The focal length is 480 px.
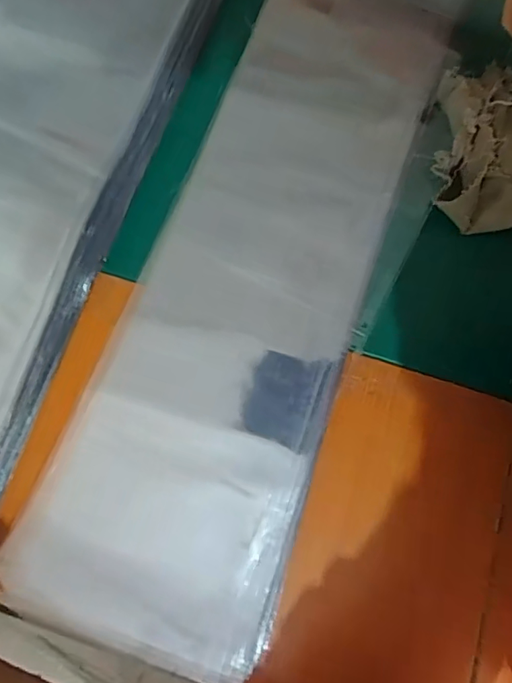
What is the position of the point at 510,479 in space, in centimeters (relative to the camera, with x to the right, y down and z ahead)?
(17.7, 9.4, 34.3)

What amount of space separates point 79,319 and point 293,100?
0.236 m

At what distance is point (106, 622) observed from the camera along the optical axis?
30.6 centimetres

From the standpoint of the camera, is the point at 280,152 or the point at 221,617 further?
the point at 280,152

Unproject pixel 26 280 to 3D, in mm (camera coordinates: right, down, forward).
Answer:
(-153, -42, 320)

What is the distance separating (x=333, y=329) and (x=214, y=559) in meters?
0.169

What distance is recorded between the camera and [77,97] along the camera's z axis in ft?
1.091

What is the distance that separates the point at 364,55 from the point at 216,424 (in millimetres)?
306

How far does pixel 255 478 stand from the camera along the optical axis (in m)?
0.327

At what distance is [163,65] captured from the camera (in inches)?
13.49

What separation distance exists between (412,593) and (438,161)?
11.81 inches

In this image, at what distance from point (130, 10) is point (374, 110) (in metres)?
0.201

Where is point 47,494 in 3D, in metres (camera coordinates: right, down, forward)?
(-0.137, 0.098, 0.331)

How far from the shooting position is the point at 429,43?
35.5 centimetres

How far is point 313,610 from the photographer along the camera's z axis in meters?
0.322

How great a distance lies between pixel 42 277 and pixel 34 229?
1.30 inches

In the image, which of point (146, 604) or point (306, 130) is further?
point (306, 130)

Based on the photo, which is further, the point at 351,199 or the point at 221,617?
the point at 351,199

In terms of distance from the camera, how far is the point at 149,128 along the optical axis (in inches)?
13.78

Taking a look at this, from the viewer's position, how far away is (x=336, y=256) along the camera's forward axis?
348 mm

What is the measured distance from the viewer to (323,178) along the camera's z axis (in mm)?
350
